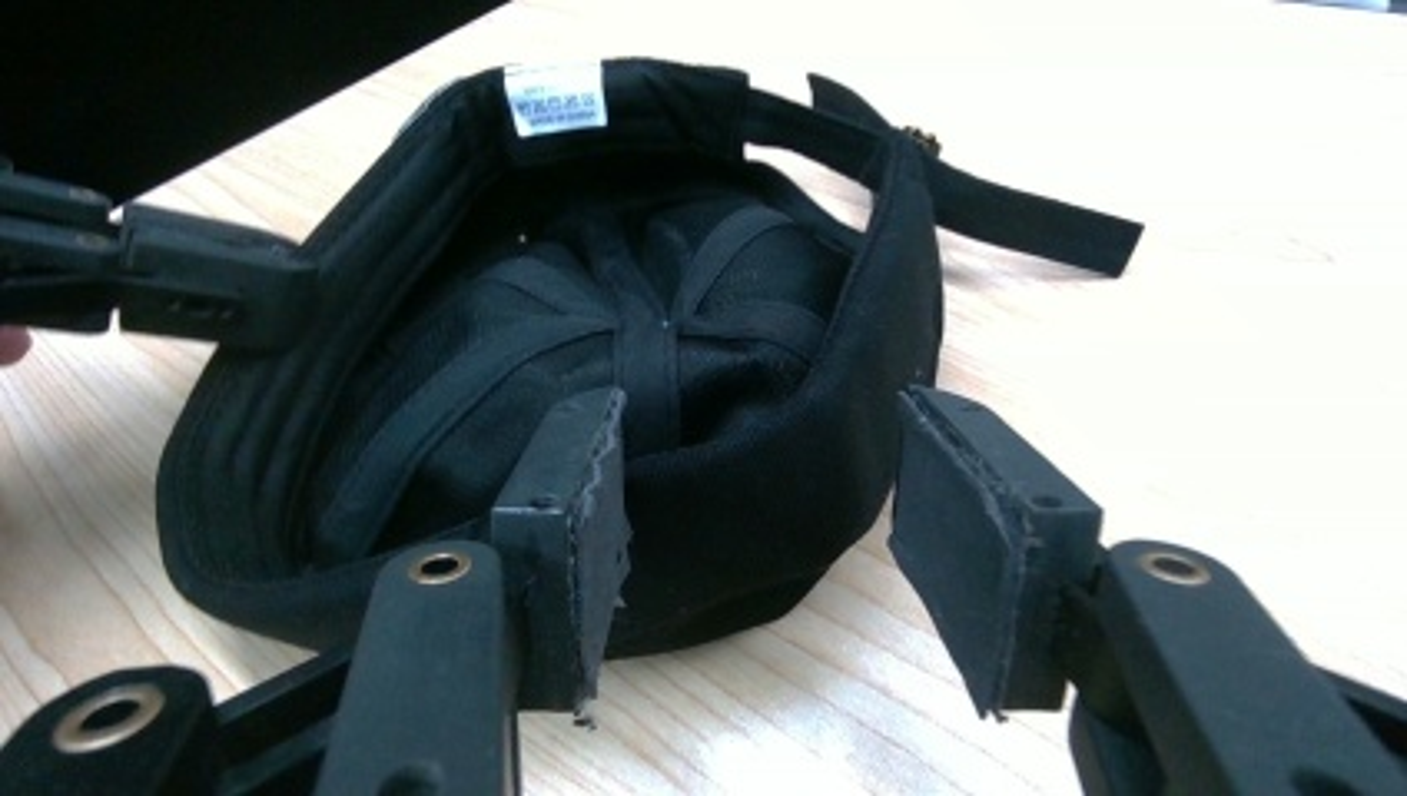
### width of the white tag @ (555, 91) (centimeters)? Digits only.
1.8

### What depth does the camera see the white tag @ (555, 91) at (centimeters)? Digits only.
20.9

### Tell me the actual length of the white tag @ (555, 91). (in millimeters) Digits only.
27

